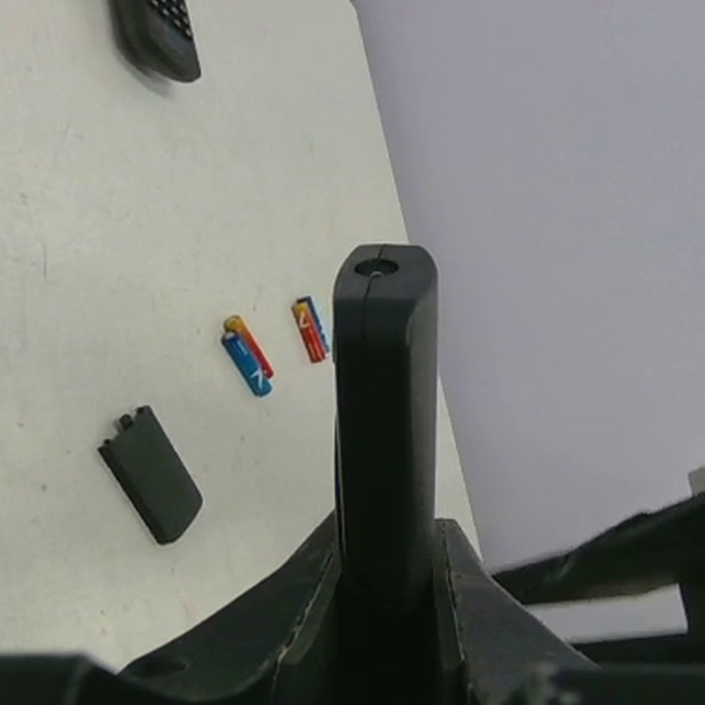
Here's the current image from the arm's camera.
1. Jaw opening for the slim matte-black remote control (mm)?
roughly 13 millimetres
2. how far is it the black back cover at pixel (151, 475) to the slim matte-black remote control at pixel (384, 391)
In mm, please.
roughly 271 millimetres
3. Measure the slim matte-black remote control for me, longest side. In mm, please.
roughly 50 millimetres
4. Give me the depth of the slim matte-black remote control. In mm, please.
roughly 86 millimetres
